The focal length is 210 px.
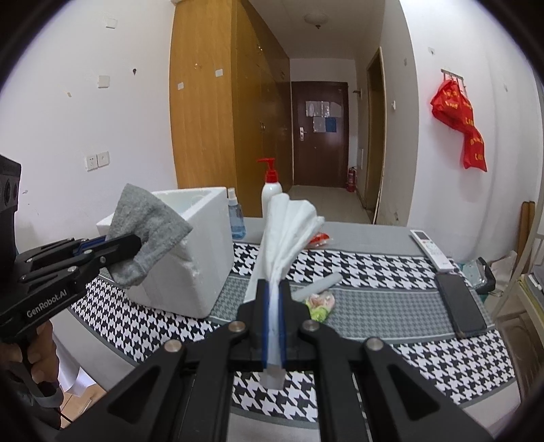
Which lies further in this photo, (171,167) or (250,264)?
(171,167)

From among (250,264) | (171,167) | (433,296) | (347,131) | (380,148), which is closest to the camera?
(433,296)

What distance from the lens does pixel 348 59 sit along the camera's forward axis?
2.64m

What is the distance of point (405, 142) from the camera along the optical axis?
1.20 metres

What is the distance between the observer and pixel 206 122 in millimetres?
1381

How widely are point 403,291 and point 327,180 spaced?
373.4cm

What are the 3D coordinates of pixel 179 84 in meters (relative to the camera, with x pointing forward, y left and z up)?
(1.265, 0.766, 1.205)

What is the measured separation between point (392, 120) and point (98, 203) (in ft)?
7.62

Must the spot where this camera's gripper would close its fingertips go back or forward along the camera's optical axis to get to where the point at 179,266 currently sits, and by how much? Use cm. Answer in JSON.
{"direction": "forward", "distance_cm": 11.8}

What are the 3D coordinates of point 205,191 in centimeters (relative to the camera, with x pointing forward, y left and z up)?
(36.5, 12.2, 7.3)

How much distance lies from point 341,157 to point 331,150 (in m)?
0.23

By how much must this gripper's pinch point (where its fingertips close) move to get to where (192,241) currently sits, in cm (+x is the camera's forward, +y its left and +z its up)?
(12.2, 10.2, 2.4)

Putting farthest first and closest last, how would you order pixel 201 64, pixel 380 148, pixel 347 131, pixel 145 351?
1. pixel 347 131
2. pixel 380 148
3. pixel 201 64
4. pixel 145 351

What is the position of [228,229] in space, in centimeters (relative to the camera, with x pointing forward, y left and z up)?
(38.8, 8.3, 0.4)

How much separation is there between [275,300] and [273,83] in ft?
9.19

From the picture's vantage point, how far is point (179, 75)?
122.4 cm

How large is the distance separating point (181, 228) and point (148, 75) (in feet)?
5.60

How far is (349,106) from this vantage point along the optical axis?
3.07 metres

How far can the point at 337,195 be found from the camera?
3.38 metres

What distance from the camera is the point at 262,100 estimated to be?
74.35 inches

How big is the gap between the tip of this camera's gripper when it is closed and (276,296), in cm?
1.9

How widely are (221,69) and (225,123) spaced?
1.488 ft

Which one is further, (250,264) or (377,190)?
(377,190)

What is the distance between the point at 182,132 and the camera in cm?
145.5

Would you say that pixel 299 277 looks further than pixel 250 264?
No

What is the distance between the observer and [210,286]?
0.30 m

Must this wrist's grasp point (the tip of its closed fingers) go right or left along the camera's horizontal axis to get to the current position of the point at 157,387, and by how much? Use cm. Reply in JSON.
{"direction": "left", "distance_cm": 3.7}
